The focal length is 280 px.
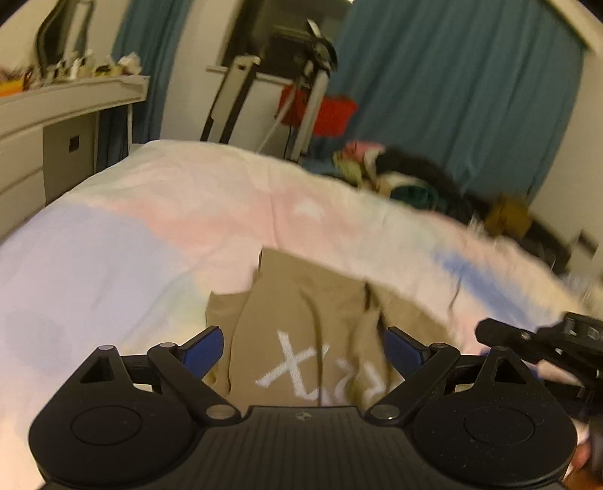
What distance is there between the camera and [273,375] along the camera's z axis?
212 mm

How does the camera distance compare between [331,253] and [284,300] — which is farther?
[331,253]

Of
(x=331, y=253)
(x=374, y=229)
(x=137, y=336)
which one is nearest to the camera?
(x=137, y=336)

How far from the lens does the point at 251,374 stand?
207 mm

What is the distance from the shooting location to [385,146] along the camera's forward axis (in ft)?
5.161

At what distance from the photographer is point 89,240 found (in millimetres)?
255

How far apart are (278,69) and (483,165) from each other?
1499mm

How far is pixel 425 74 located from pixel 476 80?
0.369 metres

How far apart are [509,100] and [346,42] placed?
45.39 inches

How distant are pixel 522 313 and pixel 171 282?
2.169 ft

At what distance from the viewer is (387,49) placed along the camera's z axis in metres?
1.246

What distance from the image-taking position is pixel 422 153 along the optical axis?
5.180 ft

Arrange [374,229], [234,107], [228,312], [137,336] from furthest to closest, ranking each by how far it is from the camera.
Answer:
[234,107]
[374,229]
[228,312]
[137,336]

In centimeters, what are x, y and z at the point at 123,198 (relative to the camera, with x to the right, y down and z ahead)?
(-26.0, -8.8, 33.4)

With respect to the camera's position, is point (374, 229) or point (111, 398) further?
point (374, 229)

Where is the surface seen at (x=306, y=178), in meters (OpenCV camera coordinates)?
(0.002, -0.181, 0.610)

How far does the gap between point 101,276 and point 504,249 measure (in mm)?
942

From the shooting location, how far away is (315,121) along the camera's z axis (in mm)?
1199

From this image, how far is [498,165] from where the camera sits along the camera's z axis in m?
1.560

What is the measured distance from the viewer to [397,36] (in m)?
1.186

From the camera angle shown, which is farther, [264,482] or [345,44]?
[345,44]

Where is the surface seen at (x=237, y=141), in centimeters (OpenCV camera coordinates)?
(-42.8, -74.2, 162.0)

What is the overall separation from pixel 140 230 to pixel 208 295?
0.133m
